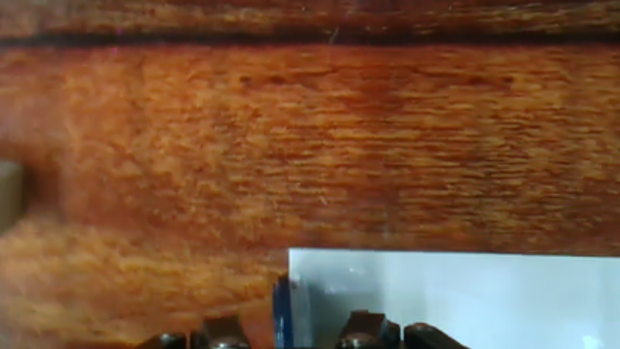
Quick one: depth of the paper located at [547, 323], in millimetres? Answer in JSON. -> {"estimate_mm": 338}
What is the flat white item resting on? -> The flat white item is resting on a brown wooden surface.
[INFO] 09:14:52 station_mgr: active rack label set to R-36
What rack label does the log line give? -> R-36
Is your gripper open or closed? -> My gripper is open, with a gap between its dark fingers.
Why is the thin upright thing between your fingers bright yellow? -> It isn't yellow; the thin thing between my fingers is dark blue.
